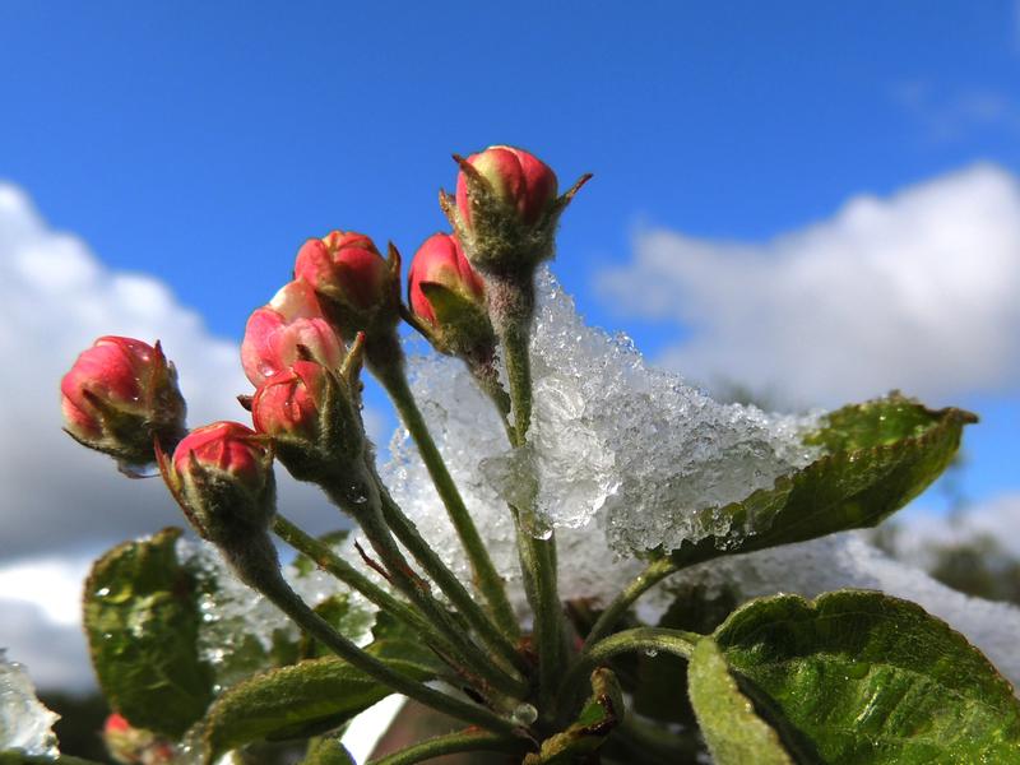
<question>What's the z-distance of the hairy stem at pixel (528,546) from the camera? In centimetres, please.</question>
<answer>Around 15.0 centimetres.</answer>
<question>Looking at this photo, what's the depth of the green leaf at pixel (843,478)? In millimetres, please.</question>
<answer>Around 143 millimetres.</answer>
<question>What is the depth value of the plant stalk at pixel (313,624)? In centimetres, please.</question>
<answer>Around 13.7 centimetres.</answer>
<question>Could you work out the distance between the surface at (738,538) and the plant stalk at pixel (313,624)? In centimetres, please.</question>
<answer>Around 3.8 centimetres.</answer>
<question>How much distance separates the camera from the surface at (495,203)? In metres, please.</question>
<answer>Around 0.151 metres.</answer>
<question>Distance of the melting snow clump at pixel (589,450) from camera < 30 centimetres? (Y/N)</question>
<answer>Y.</answer>
